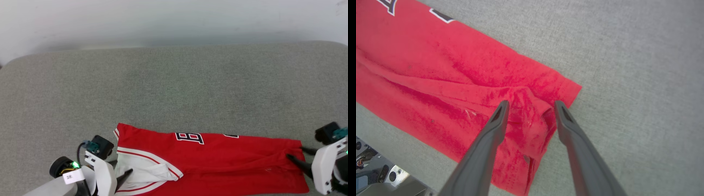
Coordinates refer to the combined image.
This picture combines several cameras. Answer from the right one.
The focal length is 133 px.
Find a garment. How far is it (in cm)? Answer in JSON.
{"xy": [424, 68], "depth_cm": 14.4}
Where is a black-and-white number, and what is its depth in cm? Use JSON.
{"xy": [439, 15], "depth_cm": 14.8}
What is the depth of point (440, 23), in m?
0.147
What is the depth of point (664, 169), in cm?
12.0
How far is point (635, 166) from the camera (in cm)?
12.3
